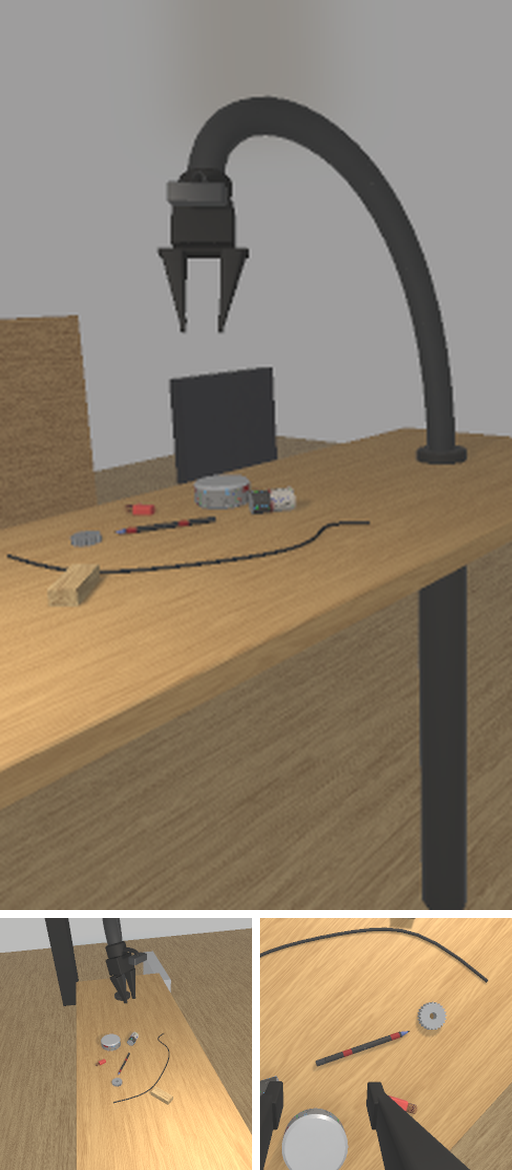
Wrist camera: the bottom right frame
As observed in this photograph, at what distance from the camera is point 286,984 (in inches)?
15.05

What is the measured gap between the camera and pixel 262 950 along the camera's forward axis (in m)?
0.37

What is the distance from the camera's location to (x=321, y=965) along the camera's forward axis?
393mm

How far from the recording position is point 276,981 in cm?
37.8

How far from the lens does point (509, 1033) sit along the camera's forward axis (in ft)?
1.55
